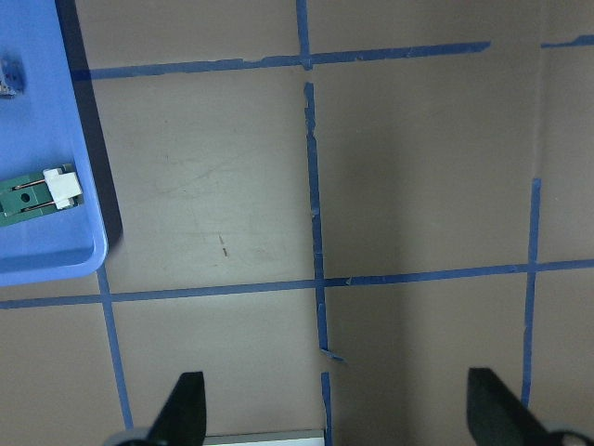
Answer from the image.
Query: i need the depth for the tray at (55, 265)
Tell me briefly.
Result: Depth: 451 mm.
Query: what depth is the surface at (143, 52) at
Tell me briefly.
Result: Roughly 427 mm from the viewpoint.
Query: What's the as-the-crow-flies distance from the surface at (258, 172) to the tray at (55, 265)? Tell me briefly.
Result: Around 234 mm, point to point.
